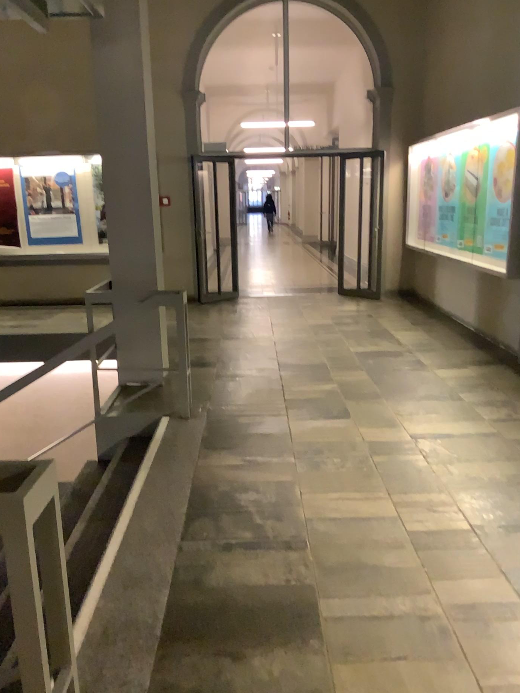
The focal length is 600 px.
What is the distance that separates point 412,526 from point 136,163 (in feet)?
10.9

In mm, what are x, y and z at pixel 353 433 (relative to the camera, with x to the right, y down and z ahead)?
(599, 560, 3851)

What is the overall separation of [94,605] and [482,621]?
4.70 feet

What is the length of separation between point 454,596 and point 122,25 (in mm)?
4274

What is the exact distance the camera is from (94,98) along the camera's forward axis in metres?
4.54

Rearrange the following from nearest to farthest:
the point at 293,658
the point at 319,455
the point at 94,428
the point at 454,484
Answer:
the point at 293,658 < the point at 454,484 < the point at 319,455 < the point at 94,428

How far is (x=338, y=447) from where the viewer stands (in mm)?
3646

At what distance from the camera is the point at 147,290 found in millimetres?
4759

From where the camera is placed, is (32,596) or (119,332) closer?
(32,596)

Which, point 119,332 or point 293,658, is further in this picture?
point 119,332

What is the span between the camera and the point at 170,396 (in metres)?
4.61

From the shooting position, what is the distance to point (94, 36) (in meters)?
4.42

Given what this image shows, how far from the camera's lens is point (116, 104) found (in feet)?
14.7

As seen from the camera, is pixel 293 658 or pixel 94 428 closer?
pixel 293 658

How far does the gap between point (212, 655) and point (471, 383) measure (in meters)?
3.39

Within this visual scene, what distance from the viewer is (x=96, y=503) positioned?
10.9ft

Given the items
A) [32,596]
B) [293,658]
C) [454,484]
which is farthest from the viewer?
[454,484]

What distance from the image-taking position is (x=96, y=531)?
306 centimetres

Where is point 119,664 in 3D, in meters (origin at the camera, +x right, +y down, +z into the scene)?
(-0.46, 1.05, 1.98)

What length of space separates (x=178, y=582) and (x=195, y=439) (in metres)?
1.47

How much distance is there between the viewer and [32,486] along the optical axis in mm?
1389

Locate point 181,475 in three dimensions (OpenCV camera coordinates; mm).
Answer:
(-435, 716, 3316)

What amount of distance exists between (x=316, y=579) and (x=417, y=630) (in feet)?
1.47
